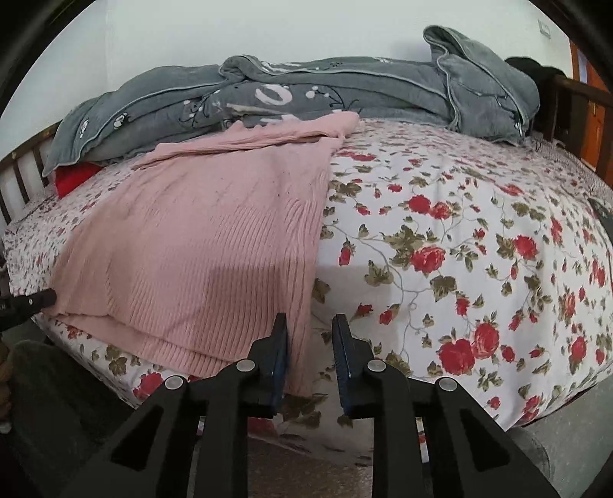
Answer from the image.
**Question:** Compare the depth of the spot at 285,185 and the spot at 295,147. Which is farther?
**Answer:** The spot at 295,147

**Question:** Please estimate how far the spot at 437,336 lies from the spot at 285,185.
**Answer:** 144mm

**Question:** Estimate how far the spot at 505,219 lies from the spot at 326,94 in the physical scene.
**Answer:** 511mm

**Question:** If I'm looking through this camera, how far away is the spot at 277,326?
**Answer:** 101mm

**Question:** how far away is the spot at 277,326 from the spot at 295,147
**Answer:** 222mm

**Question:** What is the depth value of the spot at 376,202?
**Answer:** 153mm

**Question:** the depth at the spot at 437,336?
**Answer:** 108mm

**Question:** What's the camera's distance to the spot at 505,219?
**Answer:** 126mm

